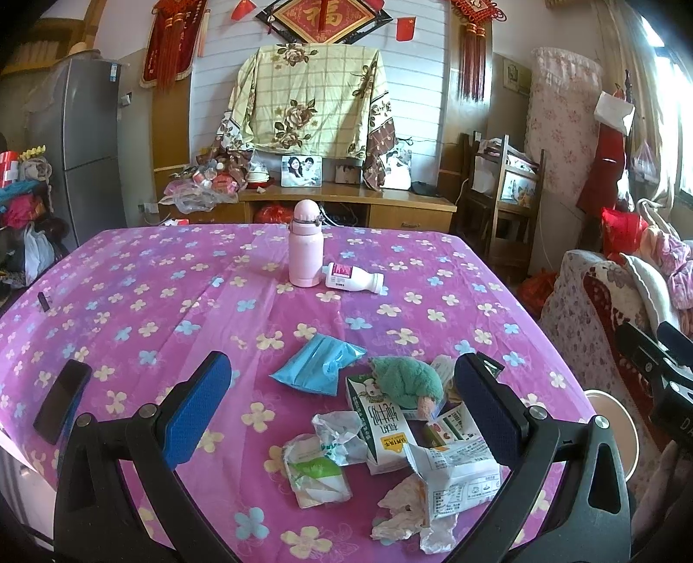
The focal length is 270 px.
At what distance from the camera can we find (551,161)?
121.7 cm

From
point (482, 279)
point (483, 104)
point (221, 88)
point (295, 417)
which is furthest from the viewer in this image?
point (483, 104)

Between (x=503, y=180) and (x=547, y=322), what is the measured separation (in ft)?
2.74

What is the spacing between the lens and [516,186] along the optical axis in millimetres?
1284

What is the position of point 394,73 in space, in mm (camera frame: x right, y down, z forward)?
(335, -1361, 1316)

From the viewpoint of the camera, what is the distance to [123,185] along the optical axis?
1502 millimetres

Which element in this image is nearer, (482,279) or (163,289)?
(163,289)

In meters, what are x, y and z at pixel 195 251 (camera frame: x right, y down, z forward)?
(-0.401, -0.086, 0.646)

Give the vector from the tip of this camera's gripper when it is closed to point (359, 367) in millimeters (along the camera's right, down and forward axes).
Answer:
(23, 84, 231)

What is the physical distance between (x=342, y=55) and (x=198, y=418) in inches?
69.49

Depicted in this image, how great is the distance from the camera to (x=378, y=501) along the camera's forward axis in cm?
19.8

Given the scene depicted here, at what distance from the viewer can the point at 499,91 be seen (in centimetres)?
133.8

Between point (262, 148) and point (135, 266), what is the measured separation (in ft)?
3.95

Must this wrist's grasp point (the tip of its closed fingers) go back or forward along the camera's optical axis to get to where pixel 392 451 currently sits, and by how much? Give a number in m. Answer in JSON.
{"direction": "forward", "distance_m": 0.087}

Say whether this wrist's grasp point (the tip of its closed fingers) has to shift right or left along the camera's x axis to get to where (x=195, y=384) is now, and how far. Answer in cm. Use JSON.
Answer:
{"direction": "left", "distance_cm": 5.3}

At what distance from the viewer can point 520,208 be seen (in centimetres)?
134.2

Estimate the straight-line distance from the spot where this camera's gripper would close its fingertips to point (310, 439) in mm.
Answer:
173

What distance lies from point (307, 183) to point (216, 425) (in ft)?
4.96

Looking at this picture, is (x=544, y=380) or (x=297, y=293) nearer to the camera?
(x=544, y=380)

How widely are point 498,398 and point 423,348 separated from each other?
340 millimetres

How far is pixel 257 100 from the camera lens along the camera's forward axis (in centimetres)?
127.3

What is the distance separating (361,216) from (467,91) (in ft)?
3.98

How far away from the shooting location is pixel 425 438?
25.1 cm

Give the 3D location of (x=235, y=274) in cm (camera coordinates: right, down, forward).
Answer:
(-23.7, -1.9, 55.7)

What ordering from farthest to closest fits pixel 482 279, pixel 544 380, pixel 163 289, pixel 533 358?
pixel 482 279 → pixel 163 289 → pixel 533 358 → pixel 544 380

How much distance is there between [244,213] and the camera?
1.41m

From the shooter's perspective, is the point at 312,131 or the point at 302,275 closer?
the point at 302,275
